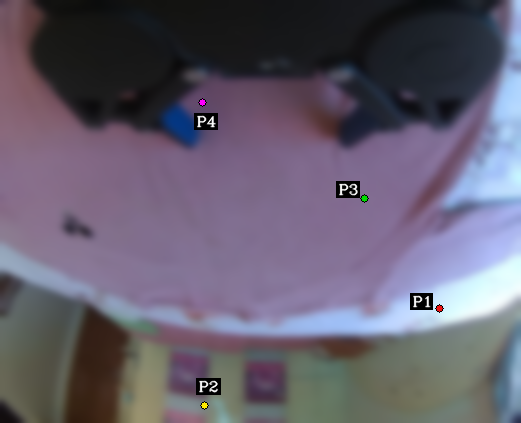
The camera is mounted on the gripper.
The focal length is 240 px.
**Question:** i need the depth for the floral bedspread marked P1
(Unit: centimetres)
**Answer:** ~37.6 cm

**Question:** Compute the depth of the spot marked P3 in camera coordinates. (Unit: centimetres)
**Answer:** ~18.1 cm

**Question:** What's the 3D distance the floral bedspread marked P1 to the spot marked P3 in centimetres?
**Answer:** ~41.3 cm

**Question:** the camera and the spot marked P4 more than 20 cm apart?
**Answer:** no

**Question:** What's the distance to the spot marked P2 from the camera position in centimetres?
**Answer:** ~159.3 cm

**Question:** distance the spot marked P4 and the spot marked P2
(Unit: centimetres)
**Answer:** ~248.7 cm

